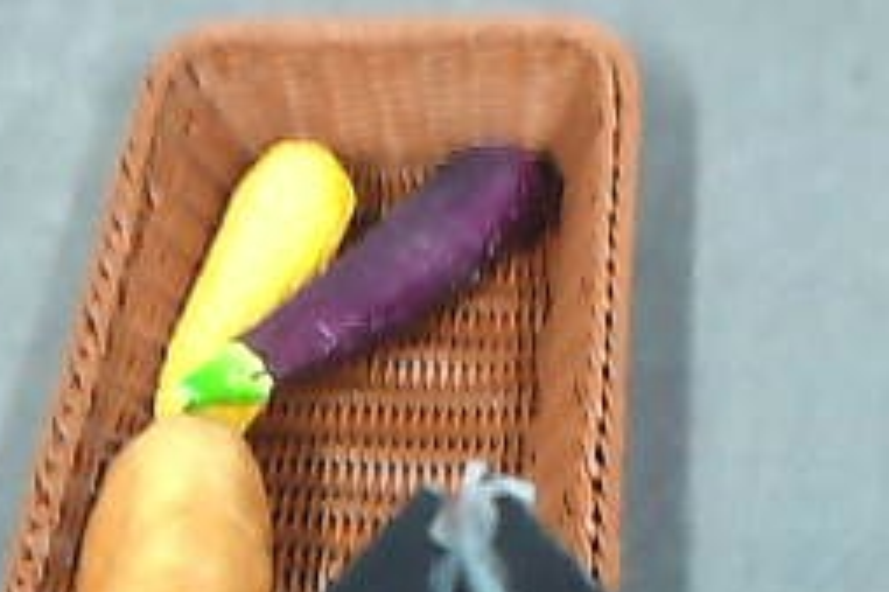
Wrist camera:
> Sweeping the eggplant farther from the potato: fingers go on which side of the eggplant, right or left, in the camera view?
Left.
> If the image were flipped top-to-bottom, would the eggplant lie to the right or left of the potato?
Right.
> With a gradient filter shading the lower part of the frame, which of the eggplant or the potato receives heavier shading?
The potato.
